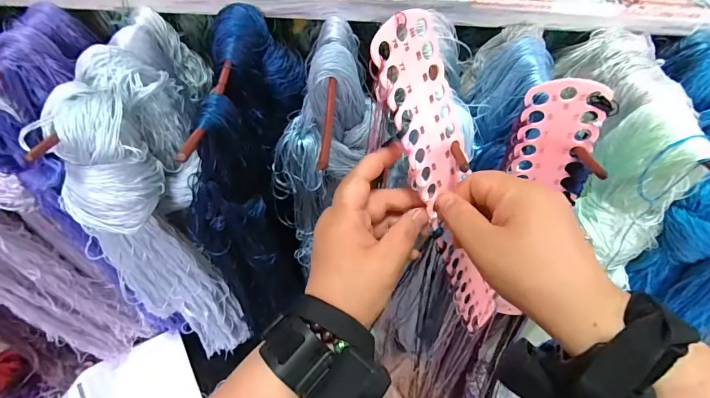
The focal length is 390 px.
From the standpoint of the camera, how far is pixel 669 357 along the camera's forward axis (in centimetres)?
20.3

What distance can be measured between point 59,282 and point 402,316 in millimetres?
508

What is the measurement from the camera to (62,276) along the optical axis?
51.4 cm

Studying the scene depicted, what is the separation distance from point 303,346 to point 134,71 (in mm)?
270

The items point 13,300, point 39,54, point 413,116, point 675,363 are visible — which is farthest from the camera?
point 13,300

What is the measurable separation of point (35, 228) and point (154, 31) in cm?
28.2

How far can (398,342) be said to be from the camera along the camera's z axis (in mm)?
662

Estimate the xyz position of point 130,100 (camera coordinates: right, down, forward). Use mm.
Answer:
(-193, -85, 330)

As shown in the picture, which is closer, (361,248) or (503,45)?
(361,248)

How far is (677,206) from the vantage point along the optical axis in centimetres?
38.3

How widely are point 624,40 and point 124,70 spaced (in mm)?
492

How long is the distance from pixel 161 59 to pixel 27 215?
0.246 metres

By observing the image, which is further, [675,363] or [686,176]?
[686,176]

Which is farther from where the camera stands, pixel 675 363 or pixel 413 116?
pixel 413 116

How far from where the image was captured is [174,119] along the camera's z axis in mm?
382

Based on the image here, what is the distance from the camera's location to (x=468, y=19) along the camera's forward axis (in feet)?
1.363

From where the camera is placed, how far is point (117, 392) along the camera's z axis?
26.98 inches

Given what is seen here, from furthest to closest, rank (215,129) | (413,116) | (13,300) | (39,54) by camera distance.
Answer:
1. (13,300)
2. (39,54)
3. (215,129)
4. (413,116)

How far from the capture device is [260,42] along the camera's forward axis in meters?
0.396

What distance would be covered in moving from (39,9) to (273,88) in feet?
0.798

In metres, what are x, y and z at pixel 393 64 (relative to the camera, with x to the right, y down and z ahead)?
(0.025, -0.087, 0.250)

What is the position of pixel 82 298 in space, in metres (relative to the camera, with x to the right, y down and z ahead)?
(-0.394, 0.144, 0.558)

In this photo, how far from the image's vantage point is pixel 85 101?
291mm
